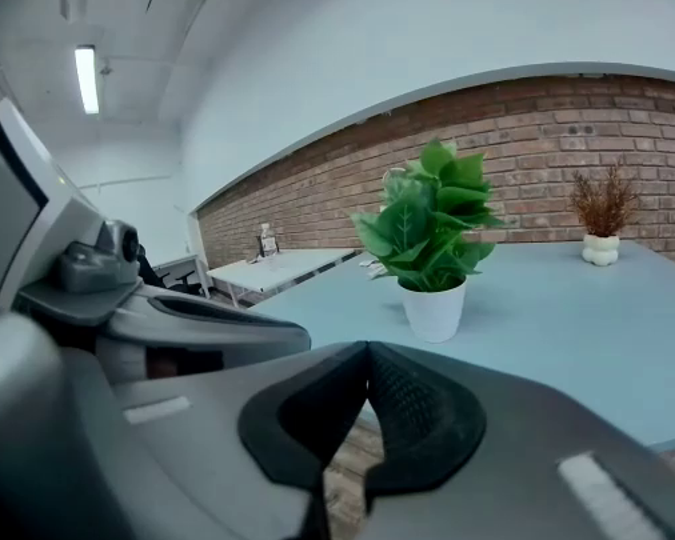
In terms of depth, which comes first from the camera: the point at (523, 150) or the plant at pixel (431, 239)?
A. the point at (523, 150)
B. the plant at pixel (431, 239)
B. the plant at pixel (431, 239)
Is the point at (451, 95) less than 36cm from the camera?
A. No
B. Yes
A. No
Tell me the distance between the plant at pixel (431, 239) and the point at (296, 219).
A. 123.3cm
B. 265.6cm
A. 123.3cm
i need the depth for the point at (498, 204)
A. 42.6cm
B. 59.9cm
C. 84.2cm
B. 59.9cm
